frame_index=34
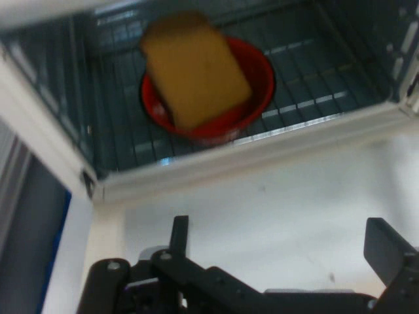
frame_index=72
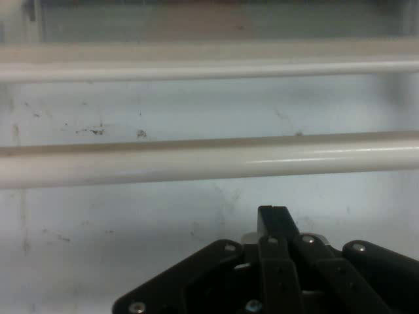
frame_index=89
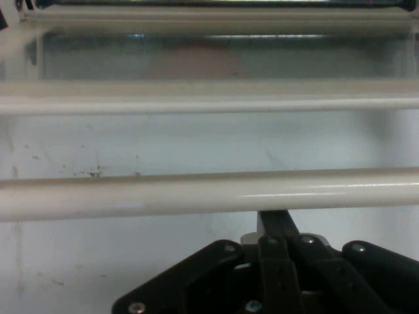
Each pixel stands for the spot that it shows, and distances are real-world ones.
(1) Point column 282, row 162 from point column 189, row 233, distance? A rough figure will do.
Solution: I'd say 11 centimeters.
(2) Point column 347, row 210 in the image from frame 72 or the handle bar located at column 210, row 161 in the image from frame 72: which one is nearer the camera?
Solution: The closer one is the handle bar located at column 210, row 161 in the image from frame 72.
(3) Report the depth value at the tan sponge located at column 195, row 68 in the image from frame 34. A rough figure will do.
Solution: 47 centimeters from the camera.
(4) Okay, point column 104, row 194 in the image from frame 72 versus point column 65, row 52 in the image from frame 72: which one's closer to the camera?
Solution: Point column 65, row 52 in the image from frame 72 is closer.
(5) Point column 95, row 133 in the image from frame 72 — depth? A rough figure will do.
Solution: Somewhere near 33 centimeters.
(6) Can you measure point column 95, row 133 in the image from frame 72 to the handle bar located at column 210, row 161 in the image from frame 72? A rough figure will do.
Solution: Looks like 18 centimeters.
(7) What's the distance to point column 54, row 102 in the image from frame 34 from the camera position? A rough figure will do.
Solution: Maybe 39 centimeters.
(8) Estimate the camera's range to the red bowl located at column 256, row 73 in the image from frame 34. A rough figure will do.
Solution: Close to 48 centimeters.
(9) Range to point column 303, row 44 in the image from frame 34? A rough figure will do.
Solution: 62 centimeters from the camera.
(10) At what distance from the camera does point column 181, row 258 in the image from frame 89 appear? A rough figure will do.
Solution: About 30 centimeters.
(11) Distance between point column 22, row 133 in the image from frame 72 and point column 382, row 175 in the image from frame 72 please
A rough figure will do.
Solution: The distance is about 29 centimeters.
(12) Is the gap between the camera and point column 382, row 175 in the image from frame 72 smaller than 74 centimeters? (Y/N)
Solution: Y
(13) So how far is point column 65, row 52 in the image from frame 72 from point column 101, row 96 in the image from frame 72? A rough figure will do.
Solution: Straight line: 19 centimeters.
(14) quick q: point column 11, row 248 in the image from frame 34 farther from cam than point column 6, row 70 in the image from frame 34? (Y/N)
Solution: Y
